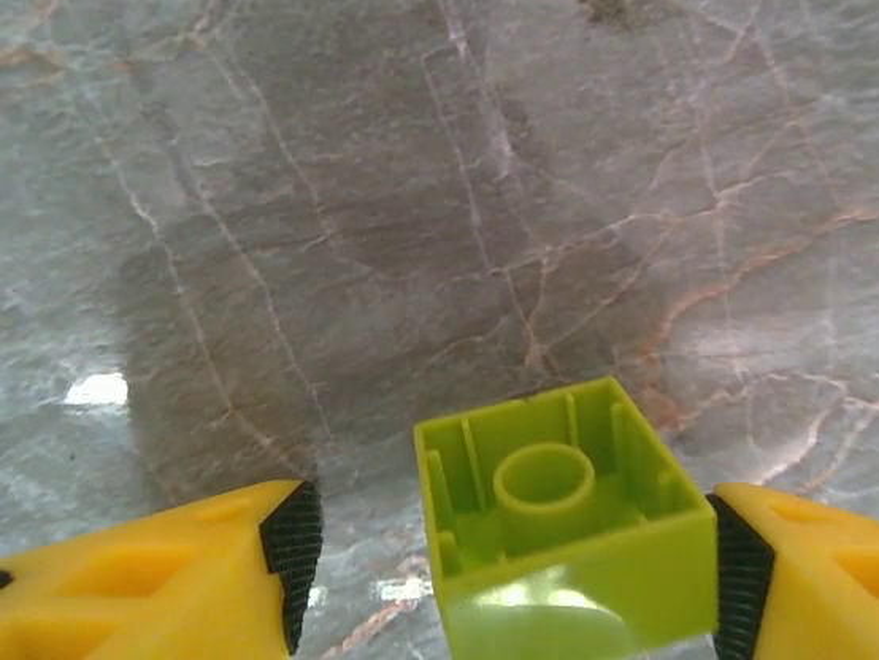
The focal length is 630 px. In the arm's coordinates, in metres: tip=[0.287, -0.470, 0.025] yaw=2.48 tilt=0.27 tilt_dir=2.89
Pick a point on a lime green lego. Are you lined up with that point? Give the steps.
Lime green lego: pixel (573, 532)
Where the gripper would land: (507, 511)
Error right in the image ~ 0.005 m
Error up in the image ~ 0.010 m, ignoring height (the point only appears below the landing spot because of the viewpoint)
Image right, in the arm's axes = (cos(yaw), sin(yaw)) = (cos(2.48), sin(2.48)) = (-0.789, 0.614)
Image up, in the arm's axes = (-sin(yaw), cos(yaw)) = (-0.614, -0.789)
Move = error right * image right + error up * image up = 0.005 * (-0.789, 0.614) + 0.010 * (-0.614, -0.789) = (-0.010, -0.005) m
New position = tip + move = (0.287, -0.470) + (-0.010, -0.005) = (0.277, -0.475) m
Distance to move = sqrt((-0.010)**2 + (-0.005)**2) = 0.011 m
Lined up (within 0.02 m)? 0.011 < 0.02, so yes
